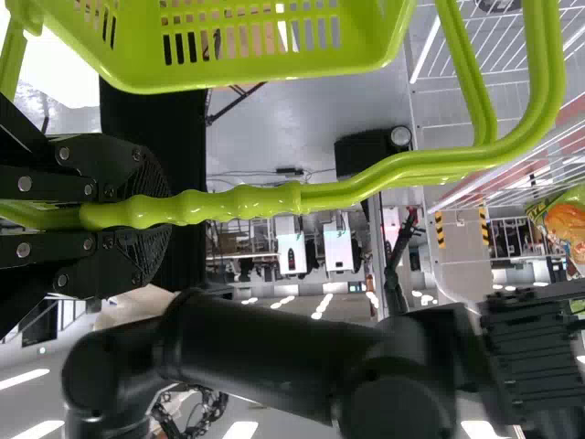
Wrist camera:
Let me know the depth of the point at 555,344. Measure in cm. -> about 21.0 cm
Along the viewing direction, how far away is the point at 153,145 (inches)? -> about 47.9 in
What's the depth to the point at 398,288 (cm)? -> about 253.6 cm
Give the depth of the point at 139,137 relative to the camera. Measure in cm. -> about 121.8 cm
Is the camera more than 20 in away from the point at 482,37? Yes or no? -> yes
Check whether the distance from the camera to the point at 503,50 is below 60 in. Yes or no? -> yes
